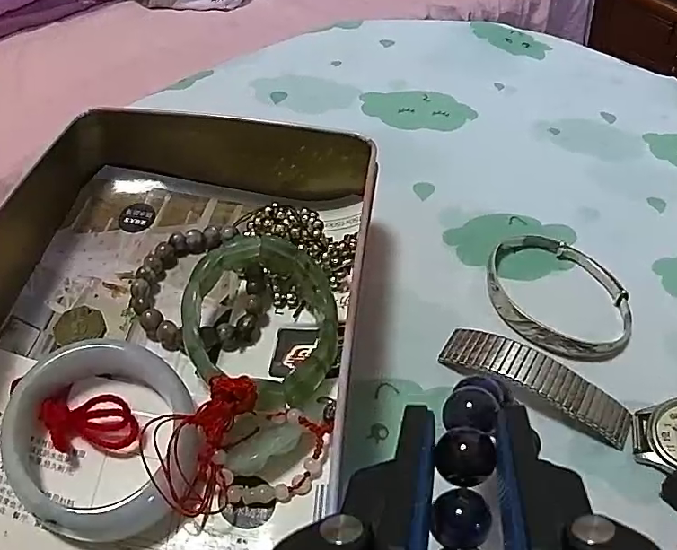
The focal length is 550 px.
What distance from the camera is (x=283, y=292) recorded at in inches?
8.78

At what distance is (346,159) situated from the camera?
0.245 metres

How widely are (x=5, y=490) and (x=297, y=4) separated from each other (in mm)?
885

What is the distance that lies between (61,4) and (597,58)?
37.22 inches

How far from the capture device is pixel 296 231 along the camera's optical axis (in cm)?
22.9

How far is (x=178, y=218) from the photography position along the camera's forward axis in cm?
25.6

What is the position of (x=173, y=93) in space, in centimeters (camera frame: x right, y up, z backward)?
(-11.2, 11.6, -33.9)

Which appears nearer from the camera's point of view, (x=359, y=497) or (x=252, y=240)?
(x=359, y=497)

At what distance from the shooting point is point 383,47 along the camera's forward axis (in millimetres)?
377

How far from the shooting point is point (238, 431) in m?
0.171

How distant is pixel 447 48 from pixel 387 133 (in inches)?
4.63

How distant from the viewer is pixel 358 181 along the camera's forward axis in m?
0.254

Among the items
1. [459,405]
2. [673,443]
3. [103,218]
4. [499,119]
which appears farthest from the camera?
[499,119]

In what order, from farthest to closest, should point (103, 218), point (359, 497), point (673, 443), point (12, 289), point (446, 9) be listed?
point (446, 9) → point (103, 218) → point (12, 289) → point (673, 443) → point (359, 497)

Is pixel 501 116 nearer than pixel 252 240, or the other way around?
pixel 252 240

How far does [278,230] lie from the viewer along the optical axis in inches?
9.03

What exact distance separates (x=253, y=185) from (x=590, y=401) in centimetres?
18.0

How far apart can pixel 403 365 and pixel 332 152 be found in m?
0.100

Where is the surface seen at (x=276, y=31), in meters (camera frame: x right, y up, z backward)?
(-0.109, 0.367, -0.788)

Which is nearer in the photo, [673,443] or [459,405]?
[459,405]

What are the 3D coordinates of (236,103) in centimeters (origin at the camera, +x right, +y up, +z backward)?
(-6.6, 10.4, -32.8)

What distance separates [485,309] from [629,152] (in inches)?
6.53

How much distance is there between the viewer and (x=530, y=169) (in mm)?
290
